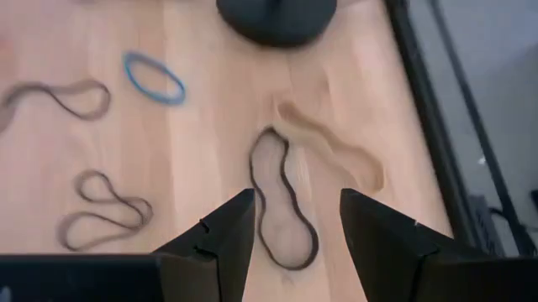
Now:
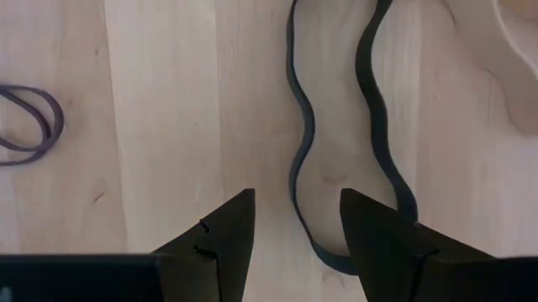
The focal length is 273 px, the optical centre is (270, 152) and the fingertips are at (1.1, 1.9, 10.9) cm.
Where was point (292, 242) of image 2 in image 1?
[260, 261]
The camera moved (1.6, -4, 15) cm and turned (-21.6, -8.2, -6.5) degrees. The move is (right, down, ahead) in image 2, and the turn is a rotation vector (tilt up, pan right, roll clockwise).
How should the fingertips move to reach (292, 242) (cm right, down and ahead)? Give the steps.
Same point in image 1: (260, 261)
Lens distortion: small
With the camera's turn undone = (260, 261) rotated by (21.6, 8.2, 6.5) degrees = (293, 153)
Shift in y = 153 - 242 = -89 px
Pixels from centre = 153 - 152 = 1 px
Depth = (focal length × move down - pixels from centre × move ahead) / shift = (273 × (-4) - 1 × 15) / (-89) = (-1092 - 15) / (-89) = -1107 / (-89) = 12.4 cm
Right of the camera = (x - centre x) × depth / focal length = (292 - 270) × 12.4 / 273 = 1.0 cm
Down from the camera = (y - centre y) × depth / focal length = (242 - 152) × 12.4 / 273 = 4.1 cm
From the fingertips = (right, down, depth) - fingertips = (1.0, 4.1, 12.4) - (1.1, 1.9, 10.9) = (-0.1, 2.2, 1.5) cm
If I closed now, would that point be between the fingertips? no
